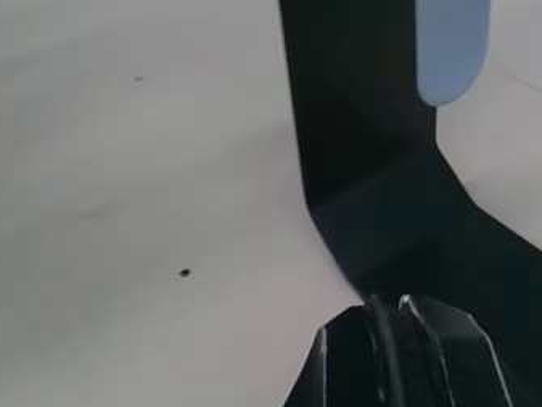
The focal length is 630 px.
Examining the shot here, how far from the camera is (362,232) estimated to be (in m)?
0.191

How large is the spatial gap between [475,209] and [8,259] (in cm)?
15.2

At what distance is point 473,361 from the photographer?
7.0 centimetres

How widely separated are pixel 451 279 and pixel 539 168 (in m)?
0.063

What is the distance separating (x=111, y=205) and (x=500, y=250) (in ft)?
0.433

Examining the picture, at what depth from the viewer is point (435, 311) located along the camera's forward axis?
3.11 inches

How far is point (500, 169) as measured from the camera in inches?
8.41

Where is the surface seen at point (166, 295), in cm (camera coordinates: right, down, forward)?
(-3.1, 2.8, 19.3)

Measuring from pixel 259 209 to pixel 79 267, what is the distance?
6.1 cm

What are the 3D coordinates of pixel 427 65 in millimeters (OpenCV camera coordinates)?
(38, -34, 155)

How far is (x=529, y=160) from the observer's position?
0.215 metres

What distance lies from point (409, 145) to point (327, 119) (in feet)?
0.120

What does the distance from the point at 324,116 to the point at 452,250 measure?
0.056 meters

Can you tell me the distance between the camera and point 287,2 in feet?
0.469

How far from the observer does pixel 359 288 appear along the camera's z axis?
0.592ft

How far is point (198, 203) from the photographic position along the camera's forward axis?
22.3cm

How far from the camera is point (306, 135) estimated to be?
0.170 meters

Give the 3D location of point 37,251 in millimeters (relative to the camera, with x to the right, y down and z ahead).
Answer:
(-77, 16, 216)
